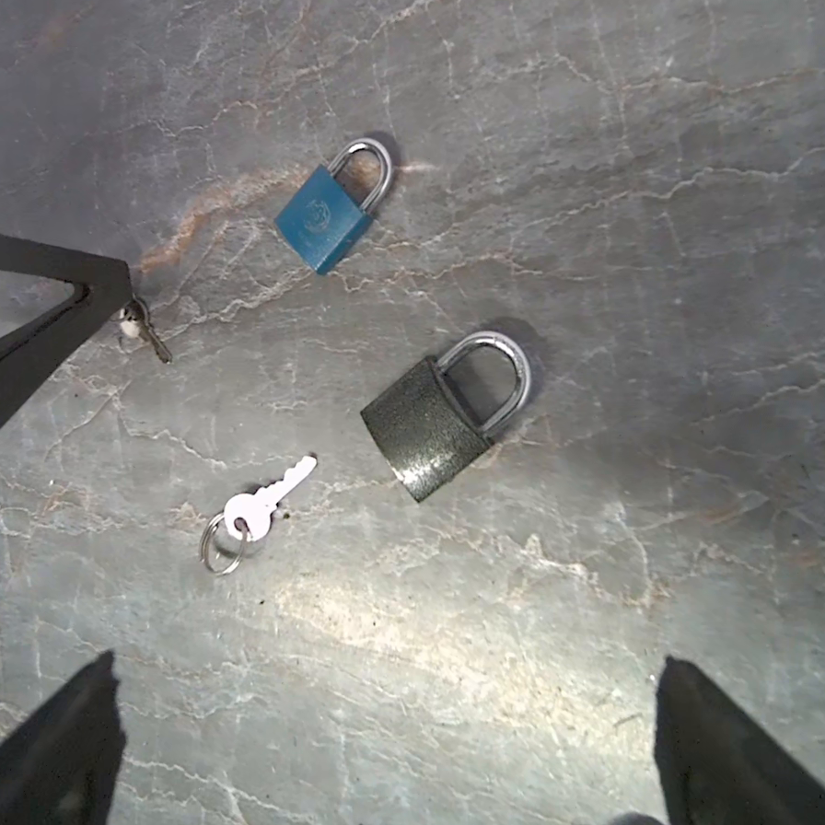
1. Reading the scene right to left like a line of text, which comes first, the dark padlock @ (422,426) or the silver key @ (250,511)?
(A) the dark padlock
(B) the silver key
A
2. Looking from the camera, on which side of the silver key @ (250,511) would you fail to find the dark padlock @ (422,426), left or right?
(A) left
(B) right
A
